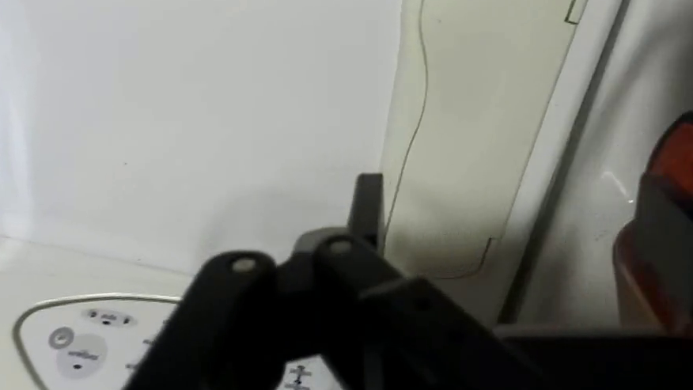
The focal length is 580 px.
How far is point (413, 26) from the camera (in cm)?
45.2
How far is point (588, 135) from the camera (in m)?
0.50
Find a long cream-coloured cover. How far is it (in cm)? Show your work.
Position in the image: (486, 87)
Edges: (393, 85), (542, 125)
Apparent span = √((542 − 393)² + (125 − 85)²) = 154 px
Actual span ≈ 12.7 cm
Distance = focal length × actual span / apparent span = 580 × 12.7 / 154 = 47.8 cm
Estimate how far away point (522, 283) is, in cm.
55.4
